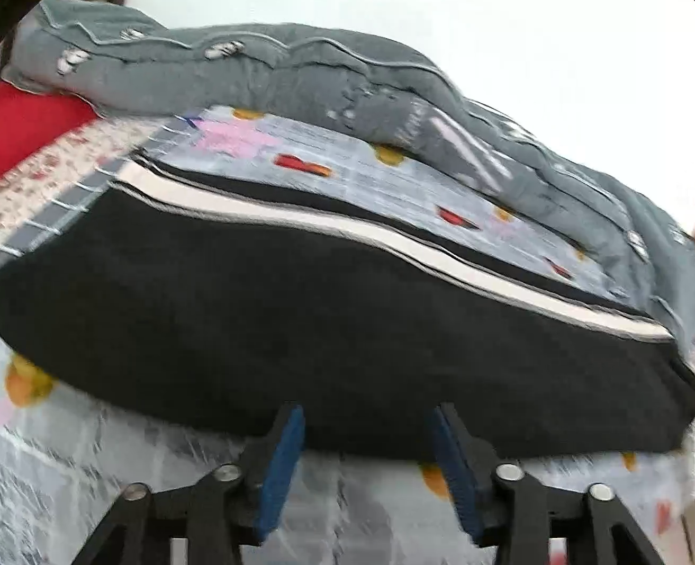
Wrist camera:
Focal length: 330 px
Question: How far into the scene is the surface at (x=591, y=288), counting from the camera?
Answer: The depth is 0.531 metres.

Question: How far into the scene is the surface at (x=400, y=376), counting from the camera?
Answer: The depth is 0.182 metres.

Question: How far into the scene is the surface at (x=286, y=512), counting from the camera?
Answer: The depth is 0.111 metres.

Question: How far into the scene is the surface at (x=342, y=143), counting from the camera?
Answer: The depth is 0.494 metres.

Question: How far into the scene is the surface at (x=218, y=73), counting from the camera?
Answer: The depth is 0.444 metres.

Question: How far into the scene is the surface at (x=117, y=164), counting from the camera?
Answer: The depth is 0.287 metres.

